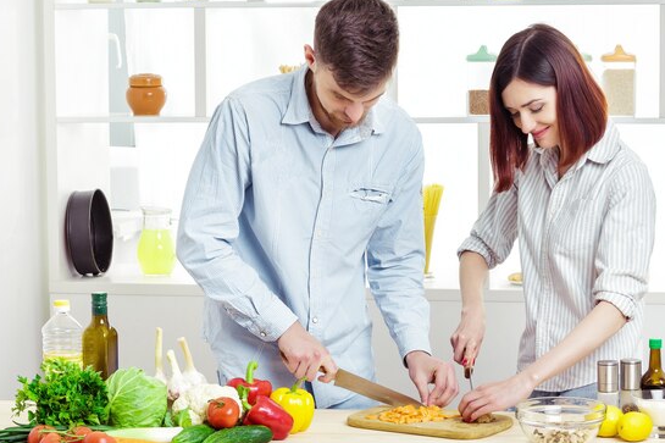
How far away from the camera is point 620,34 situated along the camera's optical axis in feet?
13.3

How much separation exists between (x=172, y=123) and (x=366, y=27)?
225cm

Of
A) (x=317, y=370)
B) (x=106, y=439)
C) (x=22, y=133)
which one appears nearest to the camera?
(x=106, y=439)

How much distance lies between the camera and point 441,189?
3.82 m

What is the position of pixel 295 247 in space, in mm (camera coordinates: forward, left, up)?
(2541, 82, -57)

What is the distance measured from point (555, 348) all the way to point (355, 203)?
551 millimetres

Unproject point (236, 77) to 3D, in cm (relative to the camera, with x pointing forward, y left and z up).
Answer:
(423, 36, 54)

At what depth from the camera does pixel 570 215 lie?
2513mm

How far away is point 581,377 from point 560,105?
0.61 m

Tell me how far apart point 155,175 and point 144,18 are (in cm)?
59

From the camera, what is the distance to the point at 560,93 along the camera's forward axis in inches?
97.2

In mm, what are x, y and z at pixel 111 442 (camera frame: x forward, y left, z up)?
(2042, 394, -394)

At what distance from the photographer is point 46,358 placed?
2653mm

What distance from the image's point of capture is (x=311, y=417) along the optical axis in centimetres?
227

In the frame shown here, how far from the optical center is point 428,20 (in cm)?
415

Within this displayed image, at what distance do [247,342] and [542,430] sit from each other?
0.76m

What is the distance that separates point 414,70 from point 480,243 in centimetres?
147

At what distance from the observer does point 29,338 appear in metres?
3.94

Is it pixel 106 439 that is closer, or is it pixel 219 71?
pixel 106 439

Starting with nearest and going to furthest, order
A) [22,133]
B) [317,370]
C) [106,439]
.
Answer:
1. [106,439]
2. [317,370]
3. [22,133]

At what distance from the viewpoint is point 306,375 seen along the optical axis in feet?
7.83

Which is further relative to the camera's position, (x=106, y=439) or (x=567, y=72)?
(x=567, y=72)

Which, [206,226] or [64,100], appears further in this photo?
[64,100]
